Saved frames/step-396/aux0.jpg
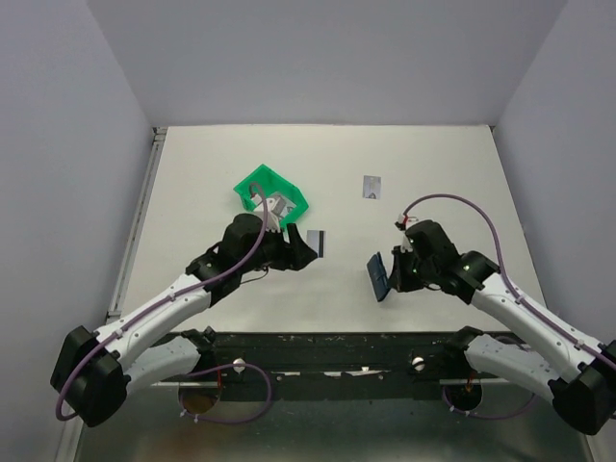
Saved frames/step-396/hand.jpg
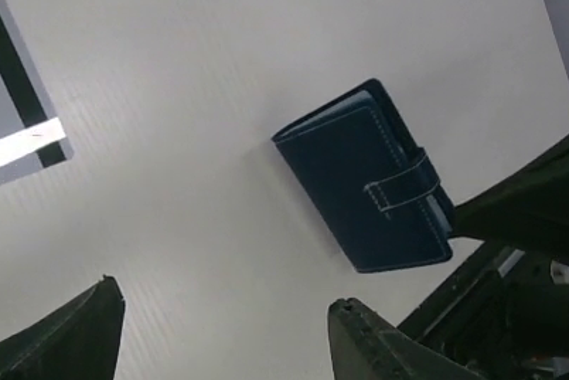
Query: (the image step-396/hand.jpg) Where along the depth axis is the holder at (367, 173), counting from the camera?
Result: ~30.7 cm
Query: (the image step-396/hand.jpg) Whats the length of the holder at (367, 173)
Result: ~11.0 cm
